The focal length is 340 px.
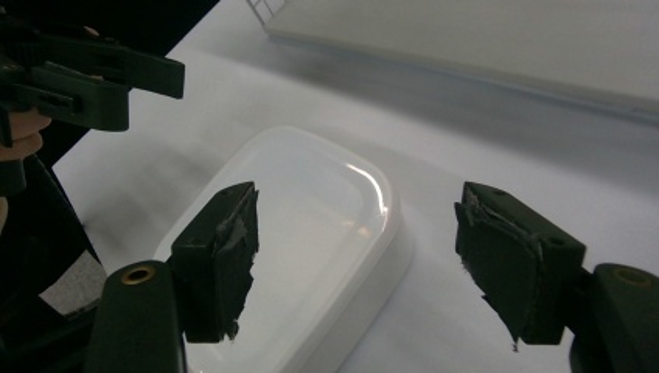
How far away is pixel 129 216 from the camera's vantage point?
330mm

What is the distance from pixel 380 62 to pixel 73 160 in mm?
402

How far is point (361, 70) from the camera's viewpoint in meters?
0.30

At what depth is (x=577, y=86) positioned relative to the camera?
19.5 cm

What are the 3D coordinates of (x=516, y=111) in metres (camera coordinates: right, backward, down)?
(0.122, -0.218, -0.049)

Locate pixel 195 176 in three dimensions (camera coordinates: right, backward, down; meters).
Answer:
(-0.127, -0.321, -0.009)

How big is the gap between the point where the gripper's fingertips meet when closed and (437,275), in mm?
103

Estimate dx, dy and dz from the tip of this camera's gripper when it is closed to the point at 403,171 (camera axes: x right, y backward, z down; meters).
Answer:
(0.042, -0.119, -0.016)

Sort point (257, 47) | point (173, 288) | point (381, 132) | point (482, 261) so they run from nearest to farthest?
1. point (173, 288)
2. point (482, 261)
3. point (381, 132)
4. point (257, 47)

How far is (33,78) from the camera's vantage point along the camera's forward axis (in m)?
0.15

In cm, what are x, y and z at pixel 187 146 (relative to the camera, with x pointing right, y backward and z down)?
(-14.6, -34.9, -4.1)

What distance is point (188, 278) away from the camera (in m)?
0.07

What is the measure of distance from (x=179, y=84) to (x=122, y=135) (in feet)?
0.80

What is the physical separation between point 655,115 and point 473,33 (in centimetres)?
12.1

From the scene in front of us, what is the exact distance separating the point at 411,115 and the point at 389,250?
10.5 cm

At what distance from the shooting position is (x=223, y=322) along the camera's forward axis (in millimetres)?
71

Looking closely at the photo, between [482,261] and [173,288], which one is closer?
[173,288]

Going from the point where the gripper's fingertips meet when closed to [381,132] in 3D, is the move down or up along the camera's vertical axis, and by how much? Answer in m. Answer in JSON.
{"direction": "up", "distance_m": 0.047}

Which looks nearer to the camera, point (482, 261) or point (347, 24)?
point (482, 261)

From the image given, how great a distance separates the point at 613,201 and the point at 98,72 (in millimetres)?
306

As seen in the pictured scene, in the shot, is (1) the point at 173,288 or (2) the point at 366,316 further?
(2) the point at 366,316

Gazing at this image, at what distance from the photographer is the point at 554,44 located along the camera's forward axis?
214 mm

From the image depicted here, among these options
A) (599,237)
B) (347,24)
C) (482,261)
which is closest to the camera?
(482,261)

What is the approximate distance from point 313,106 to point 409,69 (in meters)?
0.09

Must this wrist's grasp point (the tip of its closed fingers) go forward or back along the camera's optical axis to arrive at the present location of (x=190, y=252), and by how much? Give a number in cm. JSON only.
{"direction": "back", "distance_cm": 4.6}

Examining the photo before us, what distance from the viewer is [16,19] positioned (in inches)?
7.91

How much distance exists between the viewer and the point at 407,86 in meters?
0.27
